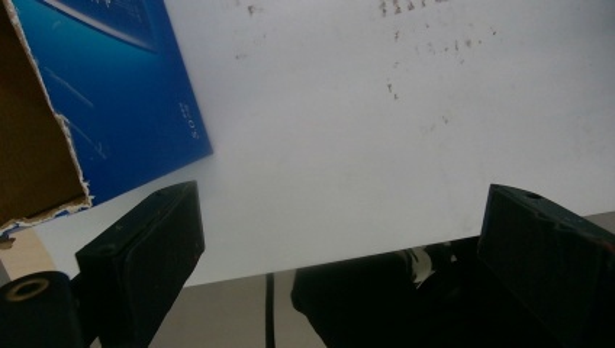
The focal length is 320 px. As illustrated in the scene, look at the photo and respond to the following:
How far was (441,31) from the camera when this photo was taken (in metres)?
0.277

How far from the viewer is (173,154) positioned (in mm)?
242

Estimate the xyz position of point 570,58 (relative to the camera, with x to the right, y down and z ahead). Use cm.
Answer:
(23.1, -10.2, 27.5)

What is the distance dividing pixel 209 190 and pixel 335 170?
5.23 inches

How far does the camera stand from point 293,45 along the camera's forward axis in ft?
0.946

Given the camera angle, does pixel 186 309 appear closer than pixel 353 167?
No

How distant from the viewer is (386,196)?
31.6cm

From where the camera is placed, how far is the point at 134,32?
225 millimetres

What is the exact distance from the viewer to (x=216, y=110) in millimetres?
308

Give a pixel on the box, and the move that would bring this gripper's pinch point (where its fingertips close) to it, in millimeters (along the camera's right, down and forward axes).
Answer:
(115, 94), offset (-127, -56, 77)

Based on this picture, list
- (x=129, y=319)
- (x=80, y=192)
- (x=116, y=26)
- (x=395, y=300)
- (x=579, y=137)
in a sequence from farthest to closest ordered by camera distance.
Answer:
(x=395, y=300) > (x=579, y=137) > (x=80, y=192) > (x=116, y=26) > (x=129, y=319)

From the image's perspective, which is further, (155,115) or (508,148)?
(508,148)

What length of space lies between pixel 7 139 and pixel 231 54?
0.587 ft

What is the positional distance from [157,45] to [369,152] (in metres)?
0.207

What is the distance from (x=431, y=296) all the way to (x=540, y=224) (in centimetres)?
56.6

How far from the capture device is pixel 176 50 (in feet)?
0.937

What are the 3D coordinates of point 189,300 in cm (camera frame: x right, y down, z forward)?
(-42.9, 45.8, 113.3)

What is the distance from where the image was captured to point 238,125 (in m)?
0.309
